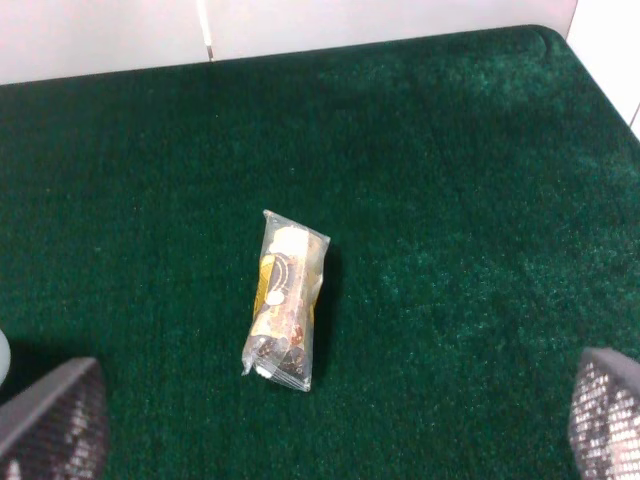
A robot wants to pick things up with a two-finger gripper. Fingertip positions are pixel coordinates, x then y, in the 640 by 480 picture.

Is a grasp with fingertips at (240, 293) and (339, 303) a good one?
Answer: Yes

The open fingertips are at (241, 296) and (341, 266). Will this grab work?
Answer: Yes

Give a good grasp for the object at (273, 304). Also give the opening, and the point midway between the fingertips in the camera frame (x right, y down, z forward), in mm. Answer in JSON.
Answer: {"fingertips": [[244, 297], [335, 300]], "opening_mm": 66, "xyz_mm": [-24, 43, 443]}

